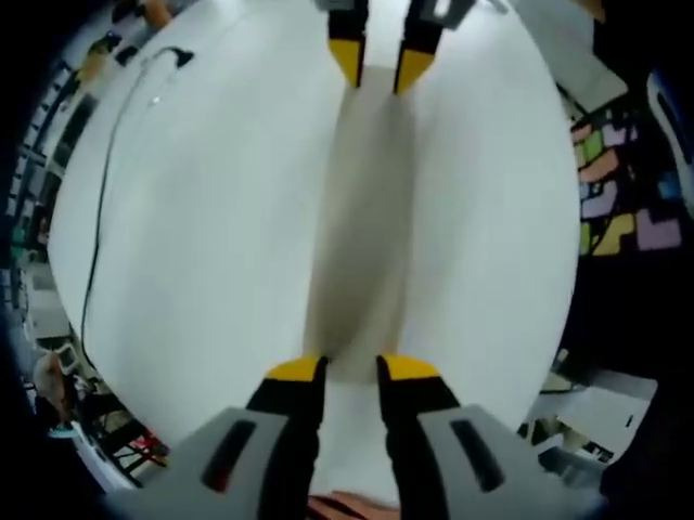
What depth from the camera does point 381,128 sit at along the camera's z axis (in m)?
0.138

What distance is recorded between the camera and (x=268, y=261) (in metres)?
0.154

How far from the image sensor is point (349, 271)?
125 mm

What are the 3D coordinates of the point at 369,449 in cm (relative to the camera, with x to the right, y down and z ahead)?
(1.3, 16.0, 14.0)

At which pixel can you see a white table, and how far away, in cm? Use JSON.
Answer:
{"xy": [195, 271], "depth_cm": 15.4}

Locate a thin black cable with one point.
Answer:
[100,218]

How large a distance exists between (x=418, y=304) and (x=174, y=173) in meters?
0.252

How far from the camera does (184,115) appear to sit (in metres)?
0.170

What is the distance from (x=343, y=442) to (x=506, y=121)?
339mm

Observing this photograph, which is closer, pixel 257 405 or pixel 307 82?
pixel 257 405

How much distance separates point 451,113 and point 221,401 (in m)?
0.331

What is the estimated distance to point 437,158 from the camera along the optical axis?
0.160 meters

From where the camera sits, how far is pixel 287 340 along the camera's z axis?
15.0 centimetres

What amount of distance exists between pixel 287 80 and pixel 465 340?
283 mm

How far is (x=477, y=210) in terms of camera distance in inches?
6.15

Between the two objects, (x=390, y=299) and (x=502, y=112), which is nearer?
(x=390, y=299)

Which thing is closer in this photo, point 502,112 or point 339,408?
point 339,408

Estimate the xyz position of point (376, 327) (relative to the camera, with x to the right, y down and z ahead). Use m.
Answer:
(0.013, 0.039, 0.124)

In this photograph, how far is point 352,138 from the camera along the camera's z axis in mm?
138
